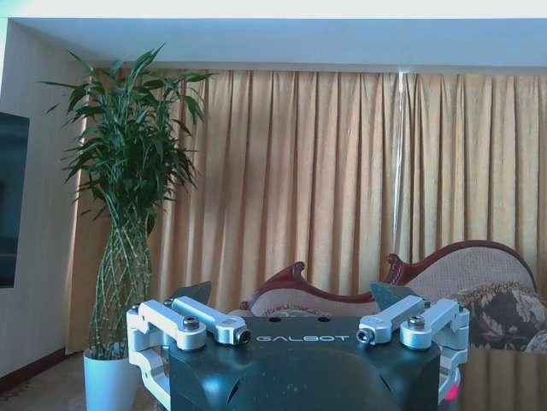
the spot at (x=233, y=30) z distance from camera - 7 ft
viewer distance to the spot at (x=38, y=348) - 8 ft
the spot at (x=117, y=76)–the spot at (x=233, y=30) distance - 4 ft
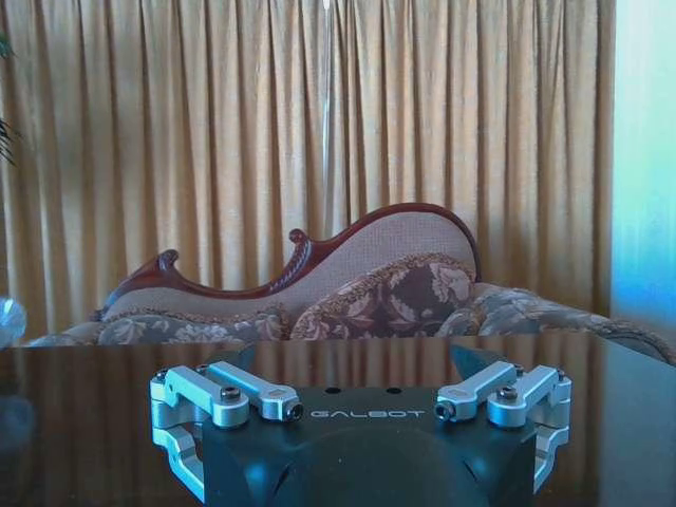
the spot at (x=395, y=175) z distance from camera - 8 ft
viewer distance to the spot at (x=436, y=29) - 8 ft
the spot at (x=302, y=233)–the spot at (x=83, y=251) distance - 4 ft
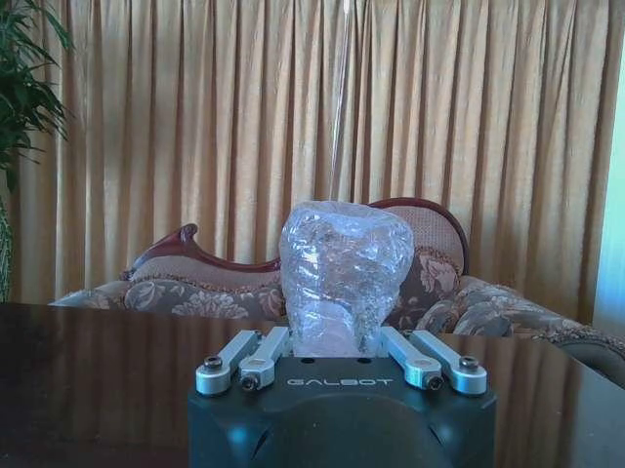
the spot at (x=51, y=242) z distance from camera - 8 ft
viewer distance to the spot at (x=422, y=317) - 5 ft
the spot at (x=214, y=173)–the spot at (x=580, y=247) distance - 8 ft
